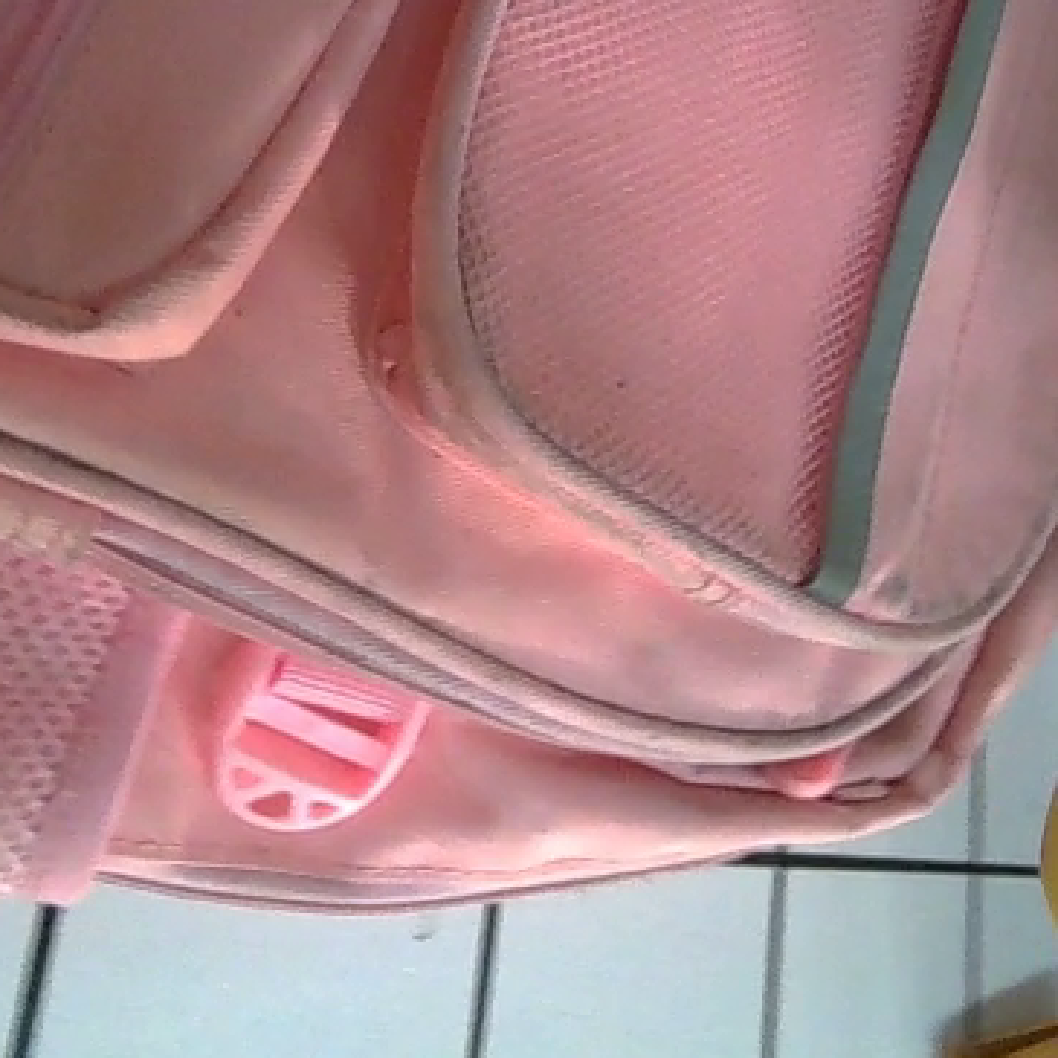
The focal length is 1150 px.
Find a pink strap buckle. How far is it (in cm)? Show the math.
Pixel: (320, 737)
Endpoints: (225, 724), (390, 779)
Size in the image = sqrt((390 - 225)**2 + (779 - 724)**2) = 174 px
Real size ~ 3.0 cm
Depth = focal length * real size / size in the image = 1150 * 3.0 / 174 = 19.8 cm
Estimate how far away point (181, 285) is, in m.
0.144
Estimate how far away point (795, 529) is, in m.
0.183
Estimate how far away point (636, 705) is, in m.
0.192
